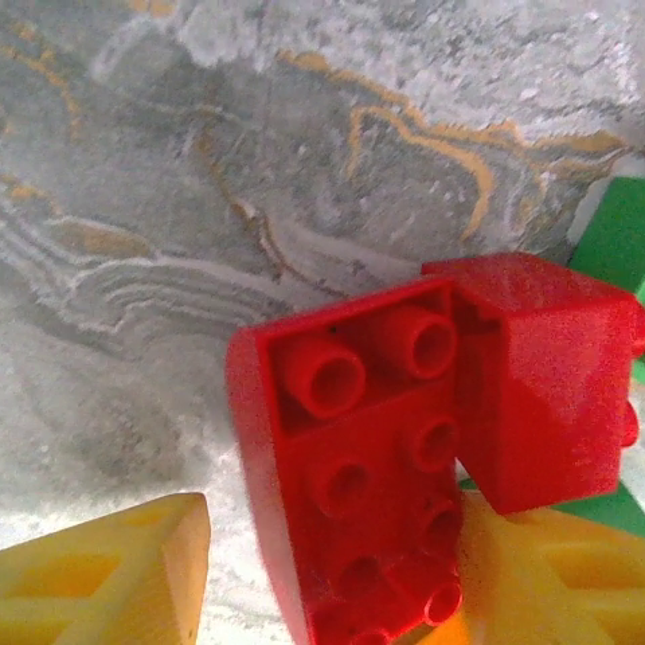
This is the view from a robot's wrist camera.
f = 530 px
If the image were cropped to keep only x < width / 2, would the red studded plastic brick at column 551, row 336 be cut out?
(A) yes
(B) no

(A) yes

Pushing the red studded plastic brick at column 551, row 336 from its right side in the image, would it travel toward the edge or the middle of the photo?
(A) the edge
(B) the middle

(B) the middle

